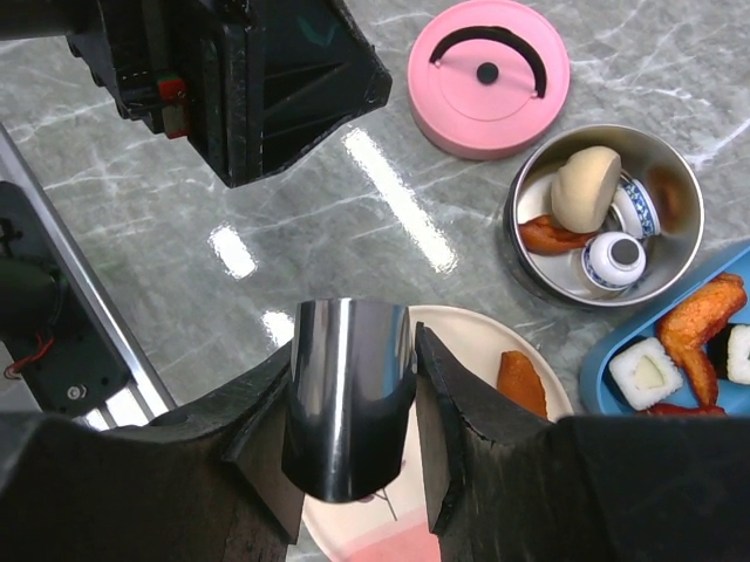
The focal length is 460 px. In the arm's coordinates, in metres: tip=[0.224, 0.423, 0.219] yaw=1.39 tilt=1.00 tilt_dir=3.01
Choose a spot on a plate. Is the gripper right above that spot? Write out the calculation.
Plate: at (379, 527)
Spot straight below the gripper: (367, 335)
Error right in the picture ≈ -0.015 m (as if seen from straight overhead; perspective puts the point's pixel right of the landing spot)
Error up in the picture ≈ -0.139 m
Picture right, in the arm's axes = (cos(yaw), sin(yaw)) = (cos(1.39), sin(1.39)) = (0.180, 0.984)
Picture up, in the arm's axes = (-sin(yaw), cos(yaw)) = (-0.984, 0.180)
Move = error right · picture right + error up · picture up = -0.015 · (0.180, 0.984) + (-0.139) · (-0.984, 0.180) = (0.134, -0.040) m
Goal = tip + move = (0.224, 0.423) + (0.134, -0.040) = (0.358, 0.383) m
Length of the move = √(0.134² + (-0.040)²) = 0.140 m
Lined up (within 0.02 m)? 0.140 ≥ 0.02, so no
